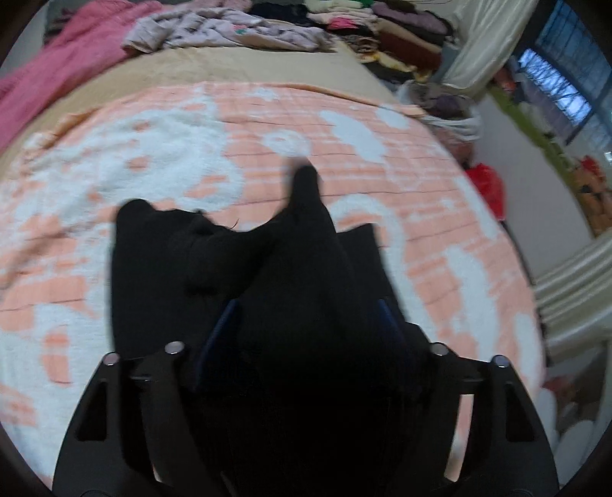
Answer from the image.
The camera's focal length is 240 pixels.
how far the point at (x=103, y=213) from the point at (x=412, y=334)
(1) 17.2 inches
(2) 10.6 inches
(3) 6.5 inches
(2) 10.6 inches
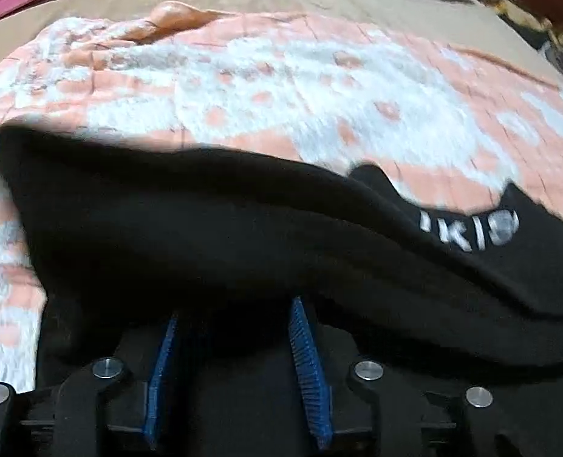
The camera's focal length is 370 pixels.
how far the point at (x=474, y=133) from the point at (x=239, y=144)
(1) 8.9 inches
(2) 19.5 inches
(1) 8.9 inches
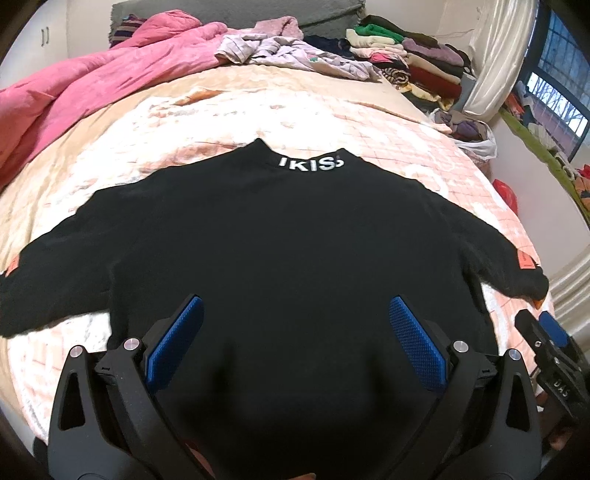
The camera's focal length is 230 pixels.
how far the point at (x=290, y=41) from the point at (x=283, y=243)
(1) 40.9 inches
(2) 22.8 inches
(1) 40.9 inches
